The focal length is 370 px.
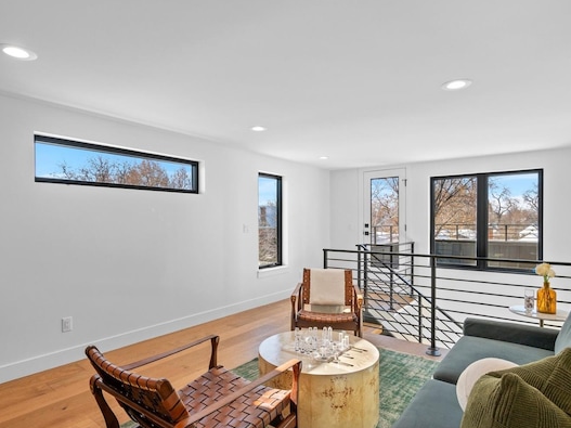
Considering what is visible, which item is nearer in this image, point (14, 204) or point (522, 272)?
point (14, 204)

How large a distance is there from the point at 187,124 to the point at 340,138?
174 centimetres

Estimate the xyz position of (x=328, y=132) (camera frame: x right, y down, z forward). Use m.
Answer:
(0.47, -0.89, 4.05)

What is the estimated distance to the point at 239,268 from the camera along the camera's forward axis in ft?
16.3

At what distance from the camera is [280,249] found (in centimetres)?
593

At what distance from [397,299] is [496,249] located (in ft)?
5.40

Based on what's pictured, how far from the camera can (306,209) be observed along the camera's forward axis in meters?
6.42

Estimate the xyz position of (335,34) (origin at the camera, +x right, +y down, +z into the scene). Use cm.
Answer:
(25, -92, 190)

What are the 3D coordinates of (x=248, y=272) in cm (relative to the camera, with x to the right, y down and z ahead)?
(-52, 82, 512)

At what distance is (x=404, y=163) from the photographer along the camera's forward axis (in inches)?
243

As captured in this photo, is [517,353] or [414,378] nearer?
[517,353]

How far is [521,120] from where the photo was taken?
3566 millimetres

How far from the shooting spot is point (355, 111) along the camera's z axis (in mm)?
3258

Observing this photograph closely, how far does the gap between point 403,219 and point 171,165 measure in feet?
13.0

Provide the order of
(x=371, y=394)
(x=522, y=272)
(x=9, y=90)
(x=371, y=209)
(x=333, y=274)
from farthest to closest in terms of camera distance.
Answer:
(x=371, y=209)
(x=522, y=272)
(x=333, y=274)
(x=9, y=90)
(x=371, y=394)

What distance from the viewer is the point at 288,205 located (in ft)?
19.6

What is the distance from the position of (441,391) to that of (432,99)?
7.03ft

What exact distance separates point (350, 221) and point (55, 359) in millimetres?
5042

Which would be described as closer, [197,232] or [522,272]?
[197,232]

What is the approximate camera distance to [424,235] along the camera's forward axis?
6073mm

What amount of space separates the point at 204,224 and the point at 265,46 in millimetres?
2769

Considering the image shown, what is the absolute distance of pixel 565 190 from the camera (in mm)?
4963

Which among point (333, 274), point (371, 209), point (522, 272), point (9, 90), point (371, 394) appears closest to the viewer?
point (371, 394)
